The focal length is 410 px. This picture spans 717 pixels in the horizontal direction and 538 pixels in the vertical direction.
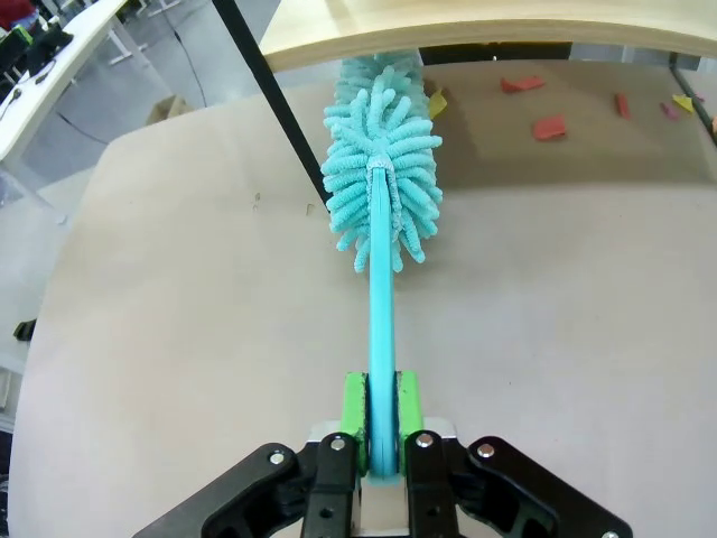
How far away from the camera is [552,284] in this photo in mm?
272

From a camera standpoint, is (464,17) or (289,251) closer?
(464,17)

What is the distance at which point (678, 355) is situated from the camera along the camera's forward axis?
0.222 meters

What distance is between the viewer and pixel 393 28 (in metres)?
0.186

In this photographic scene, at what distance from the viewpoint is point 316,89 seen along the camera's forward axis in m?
0.434

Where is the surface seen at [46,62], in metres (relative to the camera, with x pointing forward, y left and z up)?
(1.027, 1.158, 0.810)

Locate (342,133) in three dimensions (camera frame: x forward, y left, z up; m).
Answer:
(0.213, 0.008, 0.080)

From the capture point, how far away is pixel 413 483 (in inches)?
3.55

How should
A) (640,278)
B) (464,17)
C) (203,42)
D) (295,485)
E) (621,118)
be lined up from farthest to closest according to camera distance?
(203,42) → (621,118) → (640,278) → (464,17) → (295,485)

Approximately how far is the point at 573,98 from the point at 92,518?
62.3 cm

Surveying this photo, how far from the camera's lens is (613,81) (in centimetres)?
33.9

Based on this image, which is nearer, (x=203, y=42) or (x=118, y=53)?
(x=203, y=42)

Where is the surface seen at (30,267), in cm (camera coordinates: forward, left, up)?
(193.2, 202.0, 7.5)

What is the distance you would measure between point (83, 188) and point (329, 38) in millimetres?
2563

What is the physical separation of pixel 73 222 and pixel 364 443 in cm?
54.0

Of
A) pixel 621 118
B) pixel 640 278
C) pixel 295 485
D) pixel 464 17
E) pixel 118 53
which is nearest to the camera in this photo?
pixel 295 485

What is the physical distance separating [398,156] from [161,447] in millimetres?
288

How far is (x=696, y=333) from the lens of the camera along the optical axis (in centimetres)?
22.3

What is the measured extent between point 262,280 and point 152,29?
13.488 ft

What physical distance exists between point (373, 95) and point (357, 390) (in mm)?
164

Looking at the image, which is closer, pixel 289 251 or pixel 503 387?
pixel 503 387

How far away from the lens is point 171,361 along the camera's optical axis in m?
0.324

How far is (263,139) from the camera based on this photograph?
16.37 inches
